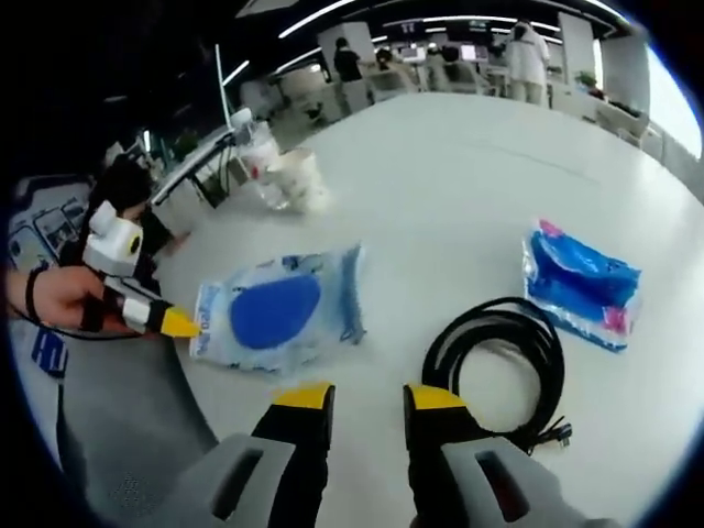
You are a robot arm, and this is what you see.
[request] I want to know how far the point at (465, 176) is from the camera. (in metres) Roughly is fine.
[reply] Around 0.29 m.
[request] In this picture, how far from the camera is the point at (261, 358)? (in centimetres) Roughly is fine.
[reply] About 19 cm.
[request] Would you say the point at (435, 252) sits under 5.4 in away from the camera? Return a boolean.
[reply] false
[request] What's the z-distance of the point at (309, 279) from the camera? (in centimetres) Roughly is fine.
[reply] I'd estimate 23 cm.
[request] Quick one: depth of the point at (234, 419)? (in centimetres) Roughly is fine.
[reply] The camera is 16 cm from the point at (234, 419).
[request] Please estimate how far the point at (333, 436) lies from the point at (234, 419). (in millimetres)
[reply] Looks like 99 mm.
